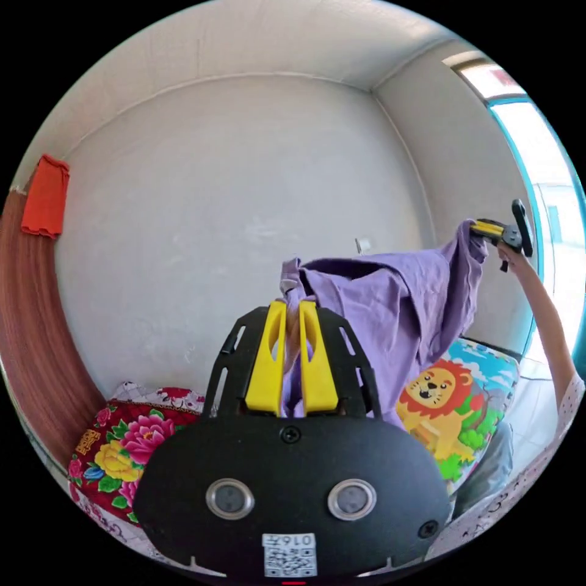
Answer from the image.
- Distance of point (282, 426) from the lens?
- The distance between the lens and point (282, 426) is 4.8cm.
- I want to know how far point (368, 445) is from the camera.
- Point (368, 445) appears at a camera distance of 4.0cm.
- Is it more than 10cm from the camera to point (358, 445)?
- No.
- Point (358, 445) and point (282, 426): distance?
- A string stretched from point (358, 445) to point (282, 426) would measure 2.6cm.
- Range to point (285, 425)?
- Relative to the camera, point (285, 425) sits at a depth of 4.9cm.
- the depth at point (308, 433)?
- The depth at point (308, 433) is 4.6cm.
- distance from camera to point (287, 426)?
- The depth at point (287, 426) is 4.8cm.
